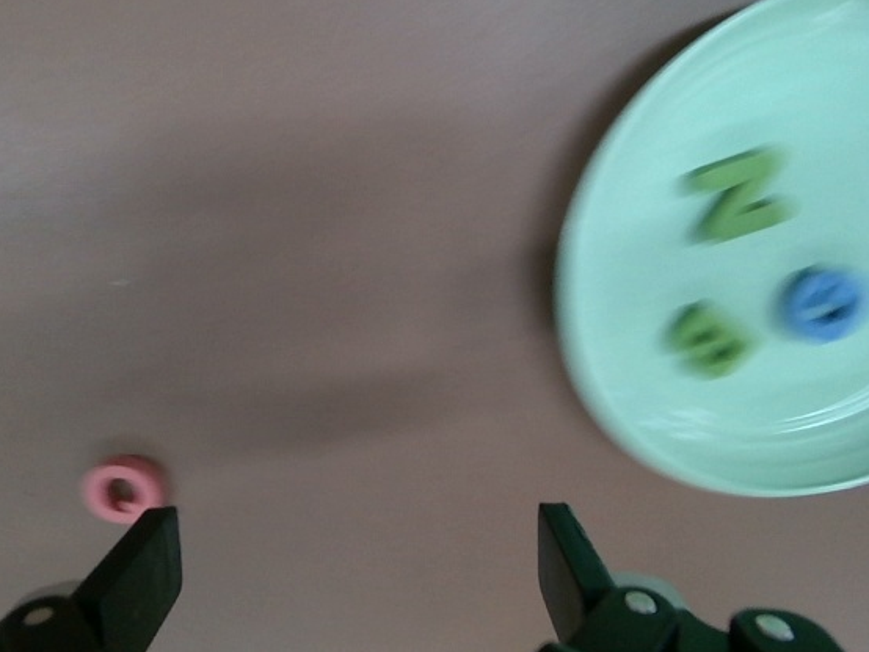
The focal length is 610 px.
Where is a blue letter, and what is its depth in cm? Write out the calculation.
Location: (827, 303)
Edges: (785, 304), (865, 304)
Size in the image = 865 - 785 = 80 px
Physical size: about 3.2 cm
Depth = focal length * physical size / size in the image = 610 * 3.2 / 80 = 24.4 cm
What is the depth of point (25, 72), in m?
0.222
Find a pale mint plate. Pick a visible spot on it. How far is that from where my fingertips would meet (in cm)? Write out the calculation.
Where the fingertips would meet: at (358, 514), depth: about 16.4 cm
Pale mint plate: at (835, 104), depth: about 22.4 cm
Forward = object depth - fingertip depth = 22.4 - 16.4 = 6.0 cm
Right of the fingertips: about 17.3 cm
Down from the fingertips: about -13.0 cm
Distance = sqrt(forward^2 + right^2 + down^2) = sqrt(6.0^2 + 17.3^2 + (-13.0)^2) = 22.5 cm
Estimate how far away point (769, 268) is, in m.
0.244
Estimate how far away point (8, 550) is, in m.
0.293
